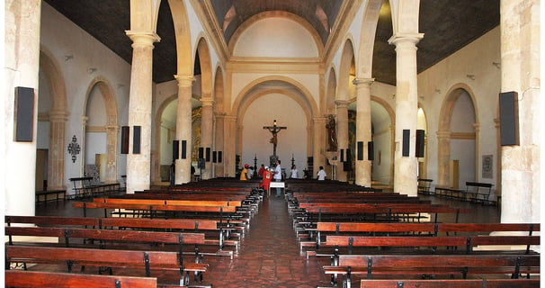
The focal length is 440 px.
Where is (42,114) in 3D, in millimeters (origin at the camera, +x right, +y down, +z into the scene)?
(-8915, -1134, 16938)

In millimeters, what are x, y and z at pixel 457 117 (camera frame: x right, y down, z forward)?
(8632, -1239, 20391)

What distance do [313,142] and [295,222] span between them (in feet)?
68.3

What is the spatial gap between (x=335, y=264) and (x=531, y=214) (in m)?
3.31

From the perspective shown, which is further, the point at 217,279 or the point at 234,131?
the point at 234,131

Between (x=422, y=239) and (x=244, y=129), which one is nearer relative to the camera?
(x=422, y=239)

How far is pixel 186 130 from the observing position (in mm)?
15781

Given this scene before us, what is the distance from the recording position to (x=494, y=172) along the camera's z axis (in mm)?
16328

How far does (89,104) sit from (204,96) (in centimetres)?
532

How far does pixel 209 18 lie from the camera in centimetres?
1888

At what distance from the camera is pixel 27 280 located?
3.21 metres

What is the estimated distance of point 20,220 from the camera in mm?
5609

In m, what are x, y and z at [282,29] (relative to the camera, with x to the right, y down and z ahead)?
(0.66, -7.35, 27.97)

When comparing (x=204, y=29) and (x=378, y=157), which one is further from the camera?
(x=378, y=157)

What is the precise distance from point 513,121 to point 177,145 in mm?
11638

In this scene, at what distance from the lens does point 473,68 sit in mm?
17359

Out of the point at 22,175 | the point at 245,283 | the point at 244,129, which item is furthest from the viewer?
the point at 244,129

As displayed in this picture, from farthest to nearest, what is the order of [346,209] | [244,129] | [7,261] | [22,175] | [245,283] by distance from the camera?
1. [244,129]
2. [346,209]
3. [22,175]
4. [245,283]
5. [7,261]

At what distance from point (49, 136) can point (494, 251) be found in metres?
16.2

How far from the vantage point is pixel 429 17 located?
53.6 ft

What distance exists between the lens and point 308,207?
24.7 feet

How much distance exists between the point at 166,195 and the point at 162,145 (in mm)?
20603

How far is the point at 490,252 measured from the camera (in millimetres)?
5617
